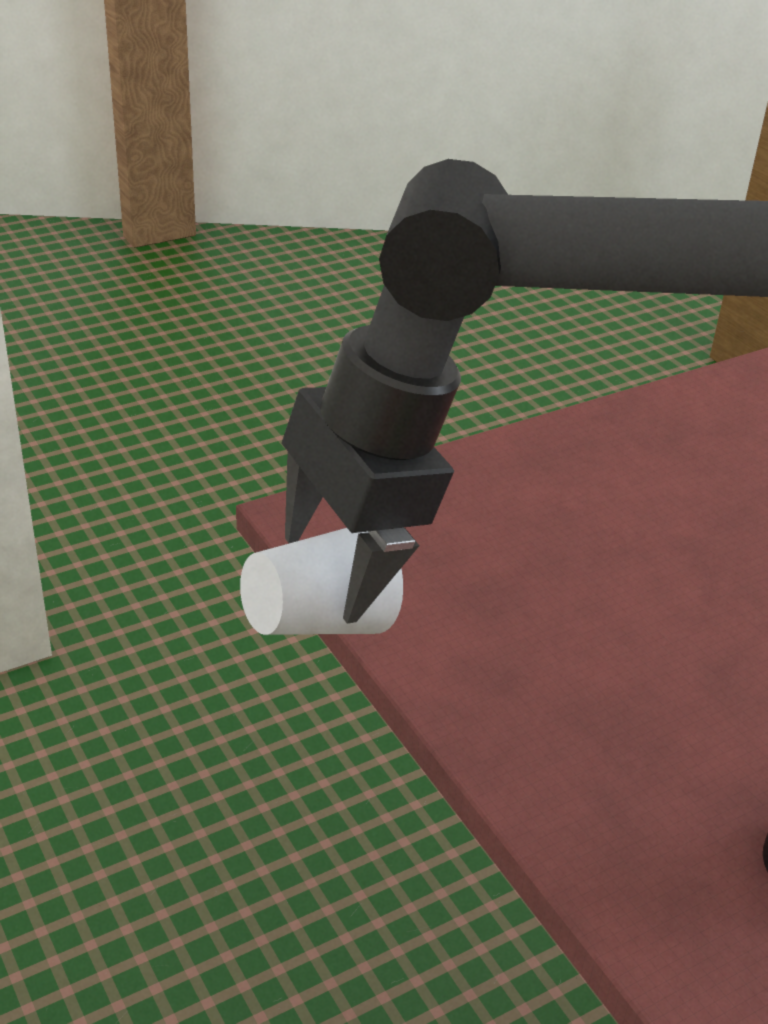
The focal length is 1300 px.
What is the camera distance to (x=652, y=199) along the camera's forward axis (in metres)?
0.631

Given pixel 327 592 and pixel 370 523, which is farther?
pixel 327 592

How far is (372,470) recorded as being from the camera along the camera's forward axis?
27.21 inches

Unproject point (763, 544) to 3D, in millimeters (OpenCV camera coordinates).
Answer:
(332, 28, 1141)

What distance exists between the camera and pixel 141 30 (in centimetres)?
325.7

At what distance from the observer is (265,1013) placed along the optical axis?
177.7 centimetres

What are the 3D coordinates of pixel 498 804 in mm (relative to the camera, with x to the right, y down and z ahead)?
(79, 201, 895)

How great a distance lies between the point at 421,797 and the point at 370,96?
6.973 ft

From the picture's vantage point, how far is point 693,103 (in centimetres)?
352.4

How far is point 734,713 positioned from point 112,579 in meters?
1.692

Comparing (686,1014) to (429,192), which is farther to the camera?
(686,1014)

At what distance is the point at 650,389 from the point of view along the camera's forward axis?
4.392 ft

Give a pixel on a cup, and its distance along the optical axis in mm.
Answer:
(311, 589), 759 mm

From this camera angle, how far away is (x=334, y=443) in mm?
713

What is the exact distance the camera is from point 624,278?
632 mm

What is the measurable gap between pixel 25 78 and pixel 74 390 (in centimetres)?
103.3

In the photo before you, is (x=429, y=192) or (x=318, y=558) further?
(x=318, y=558)

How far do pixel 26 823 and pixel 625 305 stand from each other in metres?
2.131
